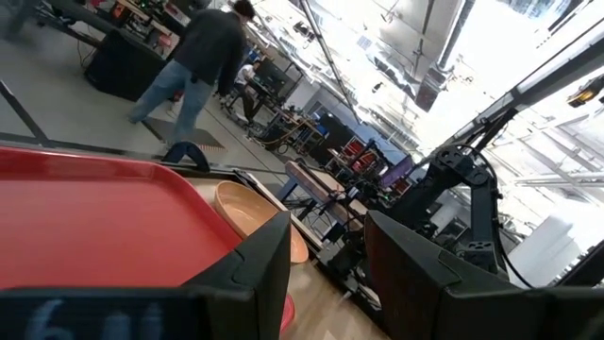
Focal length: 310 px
**Question:** Work out how far pixel (331, 76) is from pixel (302, 75). Report lengths in feet. Leave out the unit.
**Answer:** 1.7

**Question:** More than 0.13 feet between the camera and pixel (395, 311)? Yes or no?
**Answer:** Yes

**Question:** How far is pixel (261, 65) from pixel (415, 201)? Report lengths in feet. Leave out the unit.
**Answer:** 17.5

**Question:** How far back from the lens is pixel (125, 24)? Report lengths in feet. Leave out the unit.
**Answer:** 11.6

